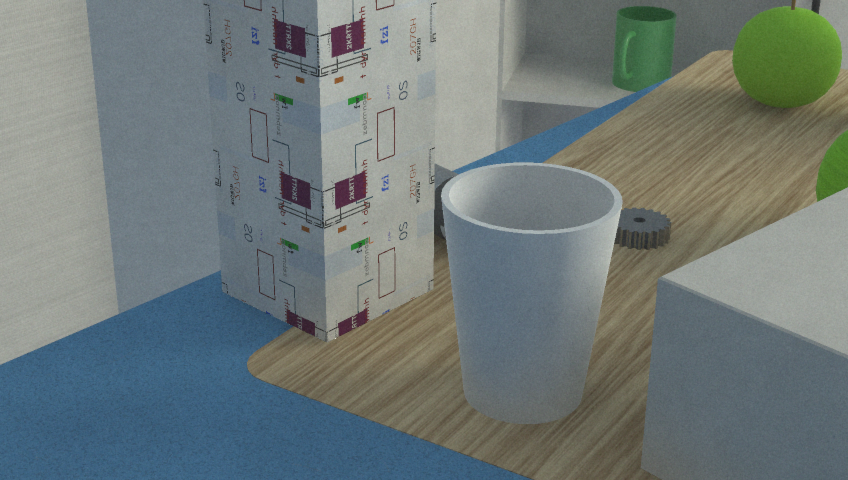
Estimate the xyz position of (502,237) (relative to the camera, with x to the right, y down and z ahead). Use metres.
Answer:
(0.028, -0.001, 0.476)

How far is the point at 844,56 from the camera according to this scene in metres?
1.890

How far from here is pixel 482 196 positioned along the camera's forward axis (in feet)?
1.739

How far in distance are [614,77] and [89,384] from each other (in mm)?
1622

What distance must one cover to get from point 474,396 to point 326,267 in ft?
0.286

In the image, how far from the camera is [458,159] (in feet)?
6.620

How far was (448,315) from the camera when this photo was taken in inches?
23.60

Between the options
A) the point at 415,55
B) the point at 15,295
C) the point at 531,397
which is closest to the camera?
the point at 531,397

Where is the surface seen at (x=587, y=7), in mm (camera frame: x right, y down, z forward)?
(270, -384, 2176)

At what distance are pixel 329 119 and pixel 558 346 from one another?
0.131 m

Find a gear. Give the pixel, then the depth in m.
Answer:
(642, 229), 0.663 m

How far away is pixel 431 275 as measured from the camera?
61.7 centimetres

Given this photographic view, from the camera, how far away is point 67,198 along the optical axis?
183.8 cm

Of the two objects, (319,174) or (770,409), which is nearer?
(770,409)

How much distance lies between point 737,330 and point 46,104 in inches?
58.20

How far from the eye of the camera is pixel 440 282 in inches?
24.78

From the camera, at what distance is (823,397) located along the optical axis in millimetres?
419

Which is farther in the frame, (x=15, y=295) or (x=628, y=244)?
(x=15, y=295)
